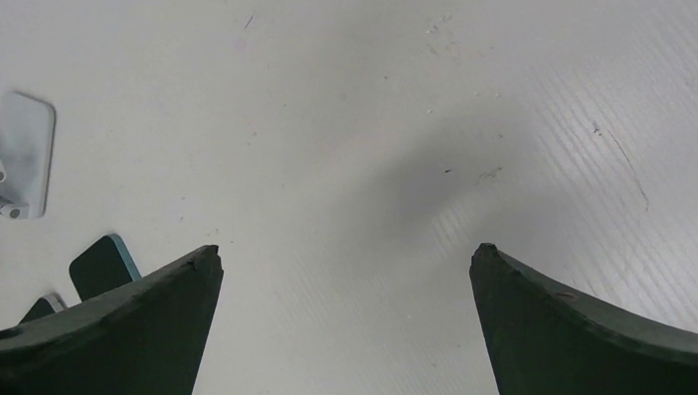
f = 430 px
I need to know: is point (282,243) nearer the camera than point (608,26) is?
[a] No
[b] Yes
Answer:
a
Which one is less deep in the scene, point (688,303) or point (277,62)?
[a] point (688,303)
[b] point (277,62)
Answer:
a
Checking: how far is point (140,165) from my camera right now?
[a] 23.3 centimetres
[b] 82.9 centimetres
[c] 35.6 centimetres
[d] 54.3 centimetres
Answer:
c
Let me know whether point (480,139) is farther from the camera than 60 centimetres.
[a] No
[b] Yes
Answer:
a
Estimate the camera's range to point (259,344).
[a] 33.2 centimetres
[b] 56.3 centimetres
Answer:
a
